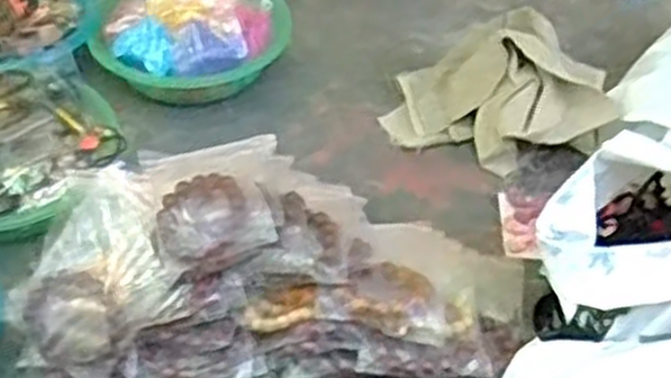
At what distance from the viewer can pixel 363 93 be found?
1.09 meters

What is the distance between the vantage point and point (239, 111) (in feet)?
3.51

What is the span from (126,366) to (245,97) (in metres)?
0.43

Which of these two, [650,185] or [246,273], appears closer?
[246,273]

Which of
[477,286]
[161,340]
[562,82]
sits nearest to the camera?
[161,340]

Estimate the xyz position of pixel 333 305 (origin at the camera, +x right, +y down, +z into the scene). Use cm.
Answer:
(-0.2, 10.0, 76.4)

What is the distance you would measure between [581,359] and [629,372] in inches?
2.98

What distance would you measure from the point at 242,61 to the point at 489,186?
0.32m

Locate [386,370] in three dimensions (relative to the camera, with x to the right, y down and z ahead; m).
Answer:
(0.044, 0.157, 0.768)

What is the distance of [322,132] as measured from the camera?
3.410 ft

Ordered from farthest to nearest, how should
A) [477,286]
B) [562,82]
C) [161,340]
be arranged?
[562,82] > [477,286] > [161,340]

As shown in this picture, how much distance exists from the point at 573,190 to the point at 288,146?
359mm

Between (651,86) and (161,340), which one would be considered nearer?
(161,340)

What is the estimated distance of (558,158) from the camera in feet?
3.31

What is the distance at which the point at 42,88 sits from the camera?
0.95 m

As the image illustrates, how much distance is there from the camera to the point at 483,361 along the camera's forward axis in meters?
0.78

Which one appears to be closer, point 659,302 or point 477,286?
point 659,302

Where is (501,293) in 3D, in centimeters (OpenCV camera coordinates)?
(16.0, 10.1, 86.3)

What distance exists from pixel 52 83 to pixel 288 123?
26.8cm

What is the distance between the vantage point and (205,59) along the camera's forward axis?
3.297 feet

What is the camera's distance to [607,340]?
0.79 m

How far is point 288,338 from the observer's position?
768 mm
